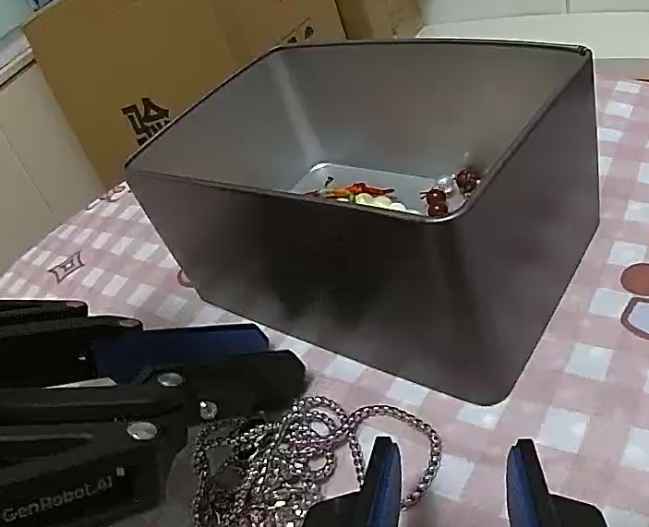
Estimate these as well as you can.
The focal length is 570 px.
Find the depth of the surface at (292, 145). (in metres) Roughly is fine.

About 0.26 m.

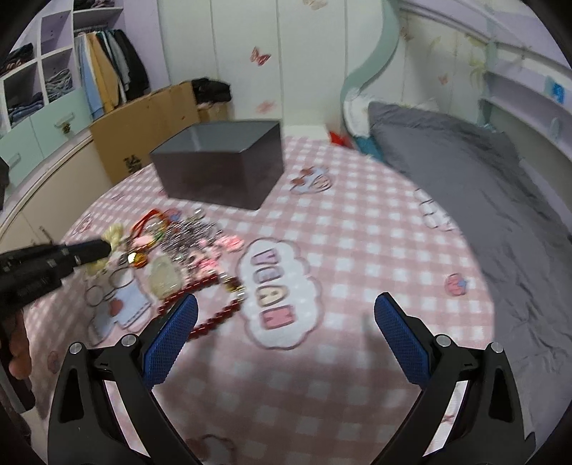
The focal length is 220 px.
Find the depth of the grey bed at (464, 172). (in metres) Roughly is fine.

About 0.61 m.

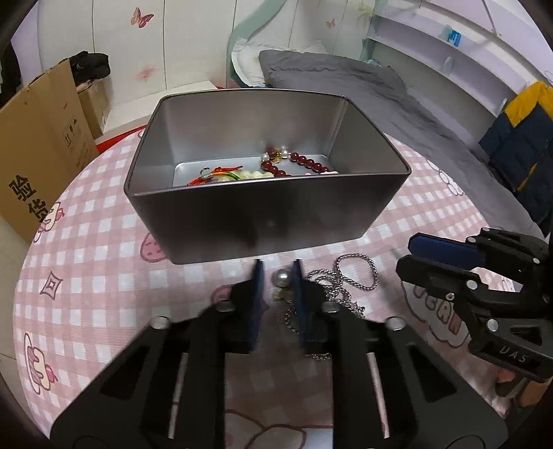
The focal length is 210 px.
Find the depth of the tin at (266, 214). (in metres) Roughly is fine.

About 0.10 m.

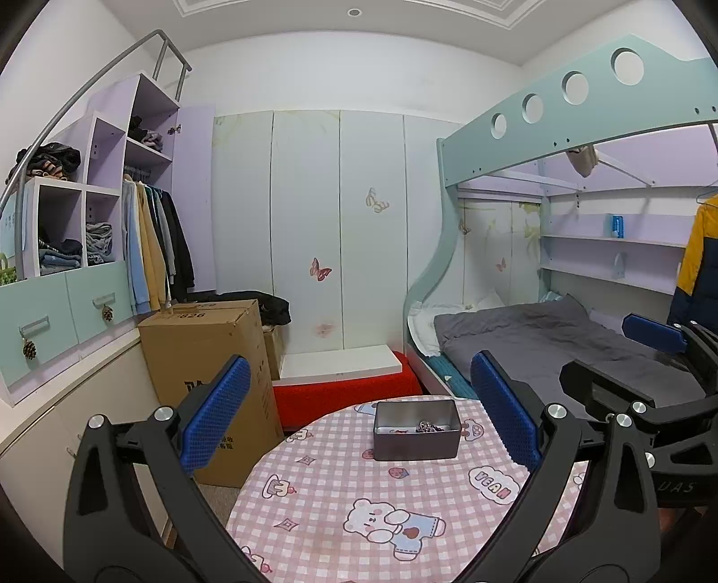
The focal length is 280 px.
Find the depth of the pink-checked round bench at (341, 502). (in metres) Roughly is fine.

About 0.30 m.

